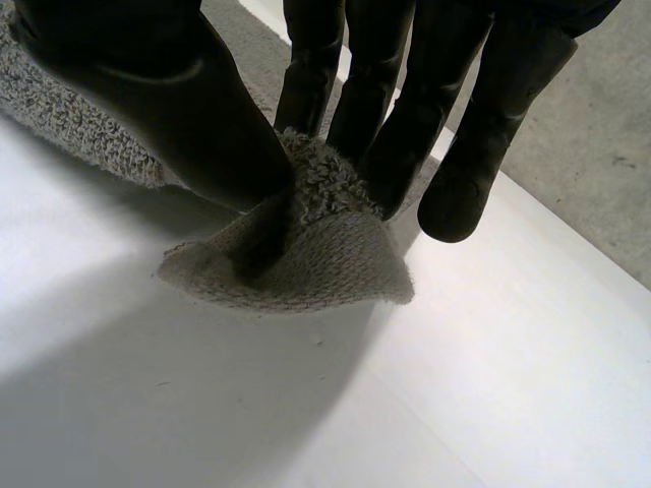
The point at <650, 122> closer than 100 cm to the lens? Yes or no?
yes
What's the z-distance of the point at <474, 373> from the camera (cm)? Digits only.
19.5
Is the point at <559, 225> at a shallower depth than the point at <133, 417>? Yes or no?
no
Between the point at <460, 399> and the point at <418, 302>, which is at greater depth?
point at <418, 302>
Depth estimate for the point at <228, 433>, please. In cm, please. Digits only.
11.4
Measure how far the point at <418, 302> and the point at <474, 373> are from each other. In cm, please. Digits only.
4.3
